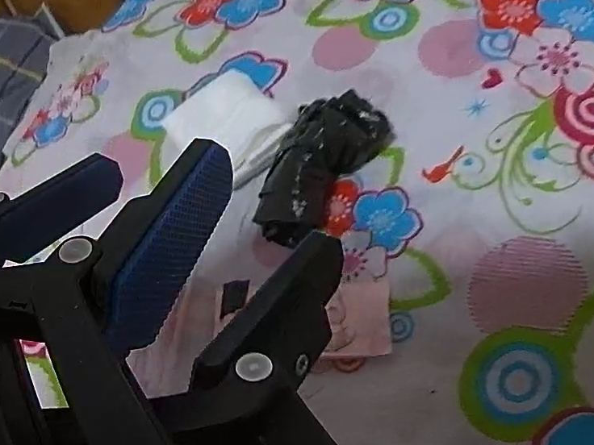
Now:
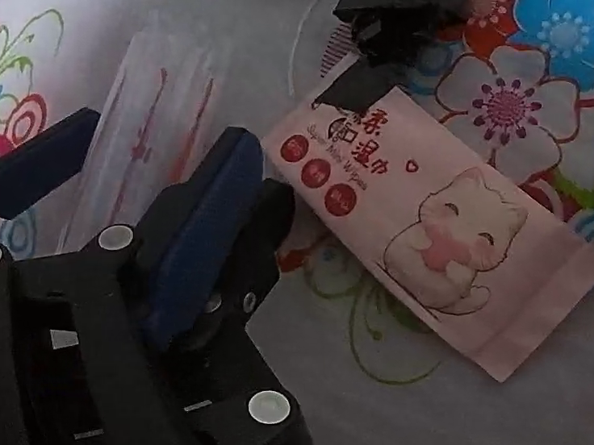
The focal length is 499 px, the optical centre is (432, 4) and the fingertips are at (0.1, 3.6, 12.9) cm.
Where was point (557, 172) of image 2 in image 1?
[376, 292]
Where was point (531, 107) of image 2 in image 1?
[362, 261]
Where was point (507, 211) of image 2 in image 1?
[353, 312]
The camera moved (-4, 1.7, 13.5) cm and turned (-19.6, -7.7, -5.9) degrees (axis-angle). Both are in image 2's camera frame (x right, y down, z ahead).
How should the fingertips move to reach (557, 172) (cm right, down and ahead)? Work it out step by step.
Match in image 1: (376, 292)
Lens distortion: too large to triangulate
Estimated depth: about 12.4 cm
Right of the camera: about 3.3 cm
Down from the camera: about 4.4 cm
From the fingertips = (right, down, depth) - fingertips = (3.3, 4.4, 12.4) - (0.1, 3.6, 12.9) = (3.2, 0.8, -0.5) cm
Between the fingers? maybe
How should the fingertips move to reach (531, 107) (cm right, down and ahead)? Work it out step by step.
Match in image 1: (362, 261)
Lens distortion: too large to triangulate
Estimated depth: about 13.6 cm
Right of the camera = (x - centre x) * depth / focal length = (531 - 432) * 13.6 / 499 = 2.7 cm
Down from the camera = (y - centre y) * depth / focal length = (107 - 4) * 13.6 / 499 = 2.8 cm
From the fingertips = (right, down, depth) - fingertips = (2.7, 2.8, 13.6) - (0.1, 3.6, 12.9) = (2.6, -0.8, 0.7) cm
Between the fingers? maybe
